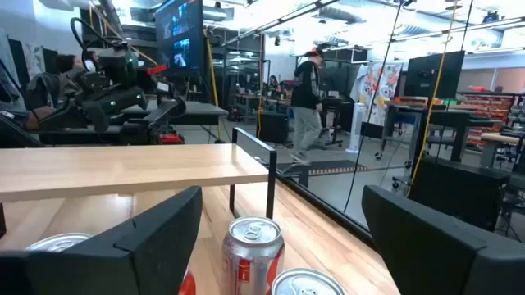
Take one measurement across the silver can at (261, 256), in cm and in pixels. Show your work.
Real size ≈ 6.2 cm
Endpoints: (223, 256), (283, 256)
Size in the image = 283 − 223 = 60 px
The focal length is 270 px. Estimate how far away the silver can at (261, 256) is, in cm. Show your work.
Distance = focal length × real size / size in the image = 270 × 6.2 / 60 = 27.9 cm
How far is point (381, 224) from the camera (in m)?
0.093
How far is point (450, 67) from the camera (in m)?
1.684
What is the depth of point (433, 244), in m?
0.069
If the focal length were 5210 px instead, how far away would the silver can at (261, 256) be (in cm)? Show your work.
Distance = focal length × real size / size in the image = 5210 × 6.2 / 60 = 538.4 cm
